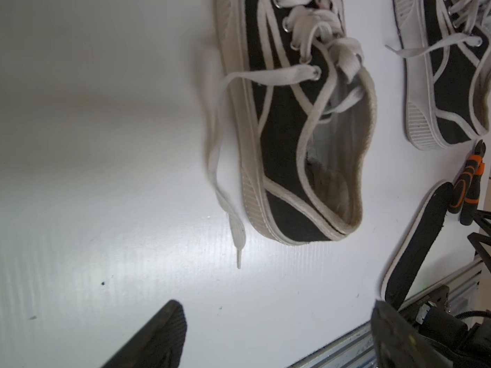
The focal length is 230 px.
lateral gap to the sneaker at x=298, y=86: Right by 0.5in
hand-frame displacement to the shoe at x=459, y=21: Right by 7.6in, then up by 4.6in, then forward by 9.0in
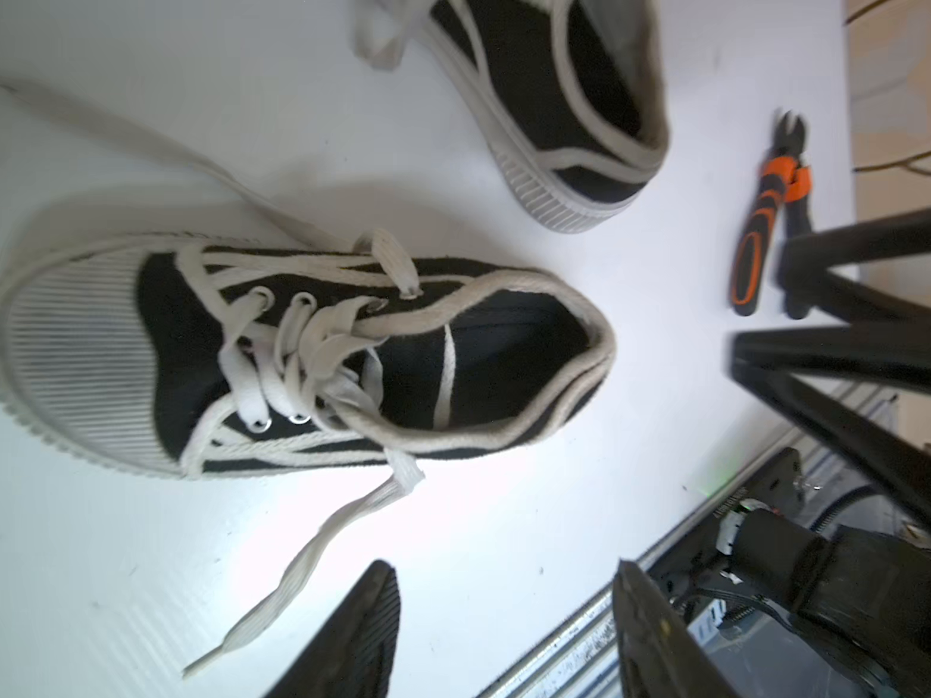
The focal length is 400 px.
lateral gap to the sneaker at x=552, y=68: Right by 0.7in
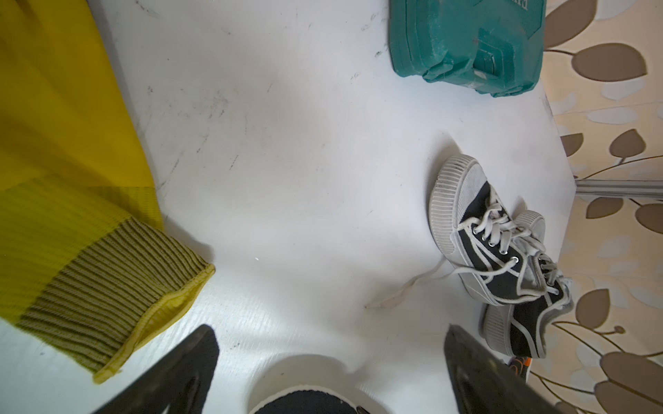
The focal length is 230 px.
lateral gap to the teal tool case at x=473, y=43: Right by 5.3in
